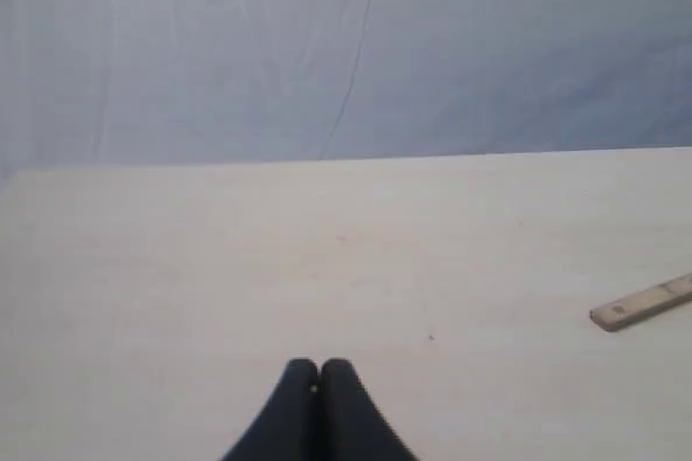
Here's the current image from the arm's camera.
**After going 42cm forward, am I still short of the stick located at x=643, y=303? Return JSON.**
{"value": false}

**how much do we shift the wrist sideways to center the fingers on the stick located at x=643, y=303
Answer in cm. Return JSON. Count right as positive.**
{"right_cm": 23.5}

